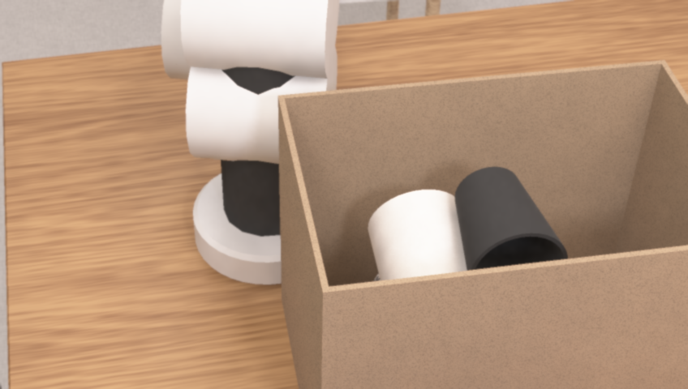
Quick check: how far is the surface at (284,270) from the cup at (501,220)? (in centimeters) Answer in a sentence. They're about 22.7 cm apart.
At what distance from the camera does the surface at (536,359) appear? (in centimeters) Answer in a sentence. The surface at (536,359) sits about 80.6 cm away.
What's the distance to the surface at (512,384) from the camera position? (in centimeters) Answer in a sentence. I'd say 82.0 cm.
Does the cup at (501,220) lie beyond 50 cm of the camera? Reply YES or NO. YES
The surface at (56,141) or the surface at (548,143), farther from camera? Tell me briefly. Farther: the surface at (56,141)
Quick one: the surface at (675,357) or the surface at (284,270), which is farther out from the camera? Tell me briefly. the surface at (284,270)
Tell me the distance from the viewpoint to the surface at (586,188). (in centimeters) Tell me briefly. 98.6 cm or so.
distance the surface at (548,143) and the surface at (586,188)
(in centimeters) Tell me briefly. Best guess: 6.8 cm.
